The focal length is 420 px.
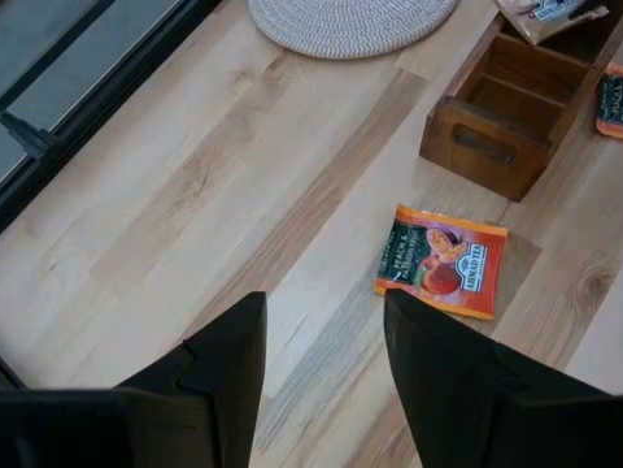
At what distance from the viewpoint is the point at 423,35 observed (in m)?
0.36

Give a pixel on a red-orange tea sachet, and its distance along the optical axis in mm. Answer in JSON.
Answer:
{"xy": [443, 261], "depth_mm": 282}

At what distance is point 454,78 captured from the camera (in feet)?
0.94

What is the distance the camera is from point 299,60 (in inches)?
14.47

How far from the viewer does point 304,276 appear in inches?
11.61

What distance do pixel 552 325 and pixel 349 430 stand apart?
0.461 ft

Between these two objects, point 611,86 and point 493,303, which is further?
point 611,86

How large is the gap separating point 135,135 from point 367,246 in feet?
0.73

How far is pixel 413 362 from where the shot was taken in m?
0.09

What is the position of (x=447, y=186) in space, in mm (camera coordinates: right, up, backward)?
(97, 34, -308)

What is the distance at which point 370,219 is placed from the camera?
0.31m

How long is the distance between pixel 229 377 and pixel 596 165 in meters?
0.32

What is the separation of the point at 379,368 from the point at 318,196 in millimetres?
128

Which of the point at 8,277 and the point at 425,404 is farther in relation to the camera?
the point at 8,277

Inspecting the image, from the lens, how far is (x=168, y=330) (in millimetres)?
291

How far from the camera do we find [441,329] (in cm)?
8.2

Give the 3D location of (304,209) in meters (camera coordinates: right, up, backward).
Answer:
(-0.006, 0.018, -0.314)
